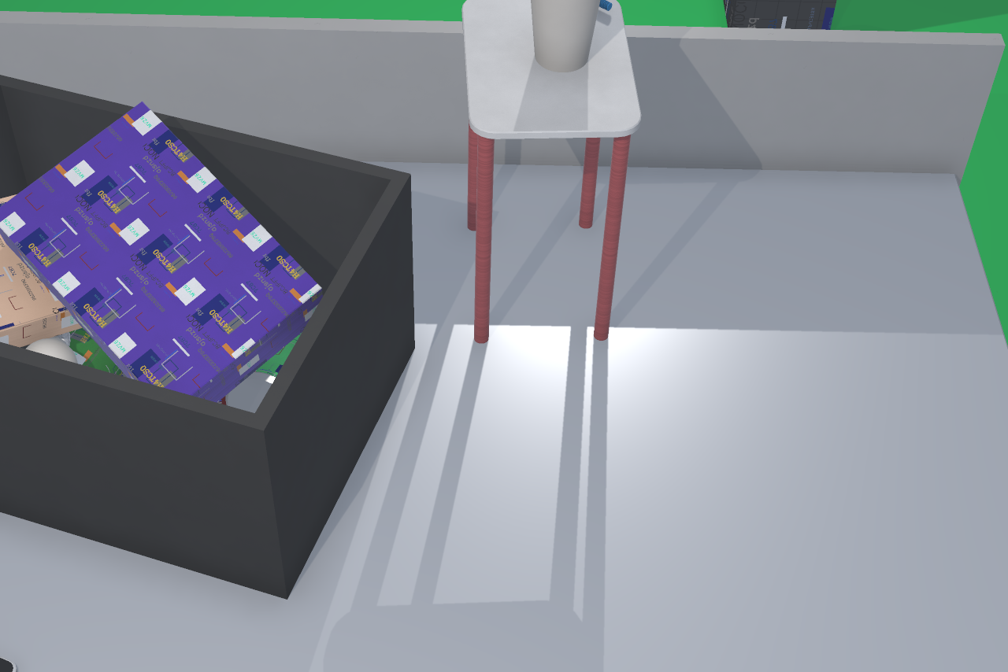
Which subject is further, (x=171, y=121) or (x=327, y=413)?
(x=171, y=121)

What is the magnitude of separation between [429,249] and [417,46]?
20.6 centimetres

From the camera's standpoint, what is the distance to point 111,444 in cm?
117.8

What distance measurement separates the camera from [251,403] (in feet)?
4.209

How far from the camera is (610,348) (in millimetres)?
1463

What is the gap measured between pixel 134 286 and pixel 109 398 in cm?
10.4

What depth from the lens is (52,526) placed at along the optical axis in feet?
4.270

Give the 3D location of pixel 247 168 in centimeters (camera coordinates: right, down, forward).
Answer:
(-22.5, -14.7, 133.6)

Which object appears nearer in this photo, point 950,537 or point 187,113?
point 950,537

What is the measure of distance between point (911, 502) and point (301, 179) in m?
0.607

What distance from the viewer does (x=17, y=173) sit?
4.684 feet

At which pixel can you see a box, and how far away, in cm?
(160, 260), 120.2 cm

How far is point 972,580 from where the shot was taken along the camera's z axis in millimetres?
1292

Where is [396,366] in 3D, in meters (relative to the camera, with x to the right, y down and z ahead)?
(-0.099, 0.028, 1.408)

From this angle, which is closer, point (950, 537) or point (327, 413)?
point (327, 413)

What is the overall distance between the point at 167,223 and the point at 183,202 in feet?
0.071

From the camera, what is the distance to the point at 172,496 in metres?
1.204

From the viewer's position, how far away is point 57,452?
1.213 metres
